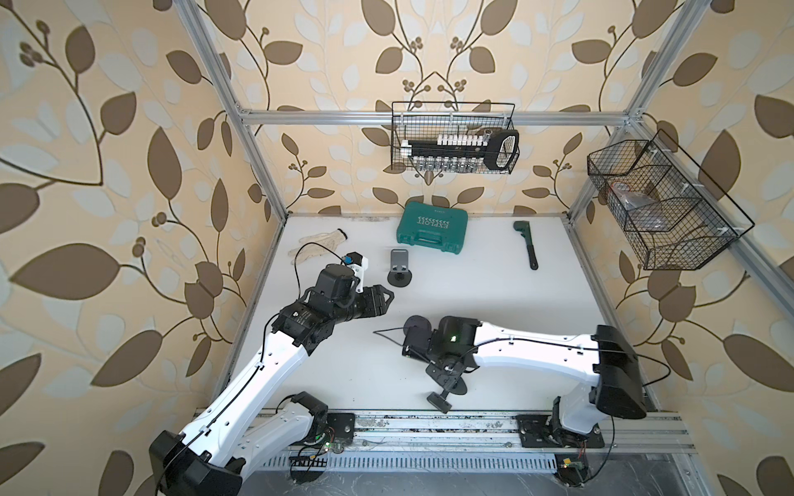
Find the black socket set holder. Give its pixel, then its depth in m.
(456, 152), 0.850 m
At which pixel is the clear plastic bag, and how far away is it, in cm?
(644, 213), 71.5 cm
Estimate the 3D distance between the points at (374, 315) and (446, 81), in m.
0.676
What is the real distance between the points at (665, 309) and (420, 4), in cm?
102.5
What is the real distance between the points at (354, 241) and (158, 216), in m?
0.589
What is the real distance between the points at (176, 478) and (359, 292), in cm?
39.3
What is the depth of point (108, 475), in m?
0.557
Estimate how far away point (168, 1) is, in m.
0.702
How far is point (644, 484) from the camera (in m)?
0.687
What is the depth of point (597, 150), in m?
0.848
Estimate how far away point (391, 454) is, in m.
0.725
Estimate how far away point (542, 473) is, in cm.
69.9
